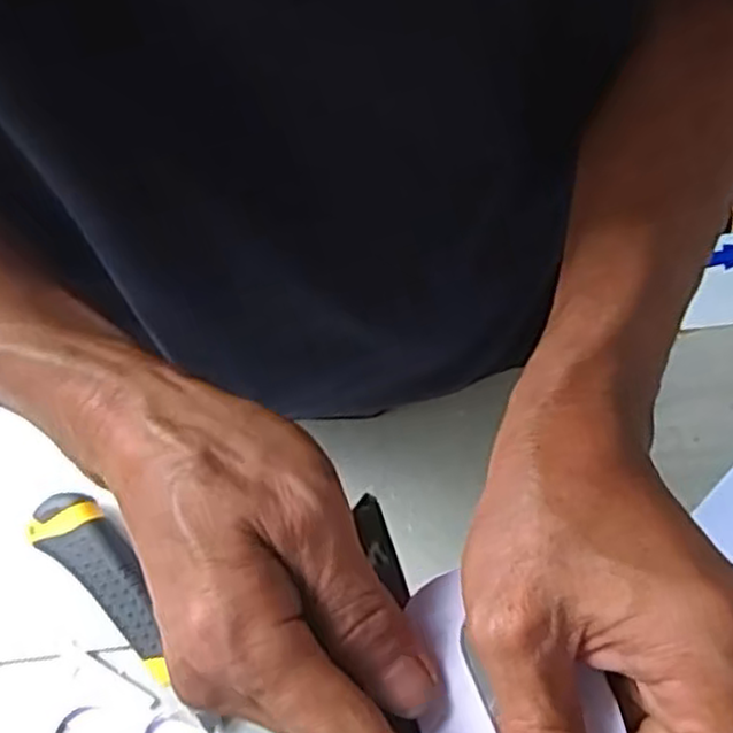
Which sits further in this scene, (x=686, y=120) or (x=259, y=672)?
(x=686, y=120)

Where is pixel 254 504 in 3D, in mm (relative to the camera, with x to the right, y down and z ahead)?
(-28, 37, 227)

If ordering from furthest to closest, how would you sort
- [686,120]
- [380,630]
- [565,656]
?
[686,120] > [380,630] > [565,656]

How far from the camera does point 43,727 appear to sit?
493mm

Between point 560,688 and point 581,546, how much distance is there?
0.123ft

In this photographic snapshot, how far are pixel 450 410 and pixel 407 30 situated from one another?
26.4 centimetres

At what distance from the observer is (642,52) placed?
0.906ft

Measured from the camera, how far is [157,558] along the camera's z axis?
0.234 meters

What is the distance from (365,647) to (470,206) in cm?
16.7

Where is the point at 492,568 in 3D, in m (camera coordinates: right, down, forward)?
(0.033, 0.053, 0.214)

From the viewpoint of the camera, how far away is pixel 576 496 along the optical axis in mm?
212

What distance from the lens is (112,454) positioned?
0.258 m

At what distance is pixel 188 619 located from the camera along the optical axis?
220mm

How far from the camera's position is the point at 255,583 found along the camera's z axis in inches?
8.60

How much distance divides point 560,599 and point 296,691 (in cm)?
7.0

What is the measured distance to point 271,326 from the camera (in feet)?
1.093

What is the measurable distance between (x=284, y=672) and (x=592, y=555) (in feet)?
0.273

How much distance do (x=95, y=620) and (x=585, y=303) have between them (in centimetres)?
37.5

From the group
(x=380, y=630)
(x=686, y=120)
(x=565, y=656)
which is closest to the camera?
(x=565, y=656)

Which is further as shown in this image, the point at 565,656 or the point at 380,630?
the point at 380,630

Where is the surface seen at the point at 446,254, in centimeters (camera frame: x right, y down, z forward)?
(3.2, -4.2, 32.7)

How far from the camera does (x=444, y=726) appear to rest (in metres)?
0.229
